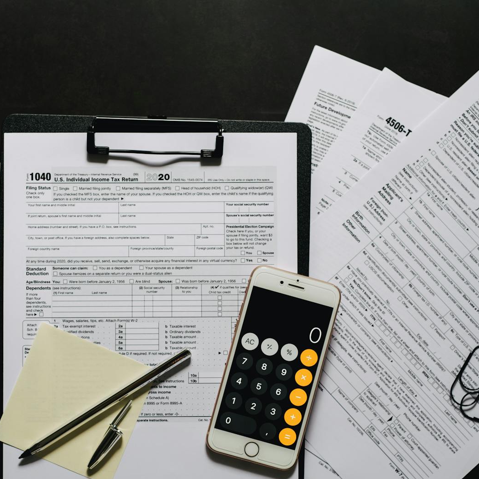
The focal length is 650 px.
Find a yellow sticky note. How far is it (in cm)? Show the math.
Pixel: (68, 396)
Edges: (64, 331), (76, 472)
Apparent size = √((76 - 64)² + (472 - 331)²) = 142 px
Actual size ≈ 10.0 cm
Depth = focal length × actual size / apparent size = 650 × 10.0 / 142 = 45.8 cm
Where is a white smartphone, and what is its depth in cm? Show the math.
Pixel: (272, 368)
Edges: (247, 459), (299, 275)
Apparent size = √((299 - 247)² + (459 - 275)²) = 191 px
Actual size ≈ 13.5 cm
Depth = focal length × actual size / apparent size = 650 × 13.5 / 191 = 45.9 cm
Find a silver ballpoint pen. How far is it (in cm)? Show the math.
Pixel: (111, 400)
Edges: (20, 456), (191, 352)
Apparent size = √((191 - 20)² + (456 - 352)²) = 200 px
Actual size ≈ 14.1 cm
Depth = focal length × actual size / apparent size = 650 × 14.1 / 200 = 45.8 cm
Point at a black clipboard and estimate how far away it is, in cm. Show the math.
Pixel: (154, 125)
Edges: (1, 215), (309, 130)
Apparent size = √((309 - 1)² + (215 - 130)²) = 320 px
Actual size ≈ 22.8 cm
Depth = focal length × actual size / apparent size = 650 × 22.8 / 320 = 46.3 cm
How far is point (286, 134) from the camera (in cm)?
46.5
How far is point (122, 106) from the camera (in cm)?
47.7
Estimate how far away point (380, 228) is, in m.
0.477
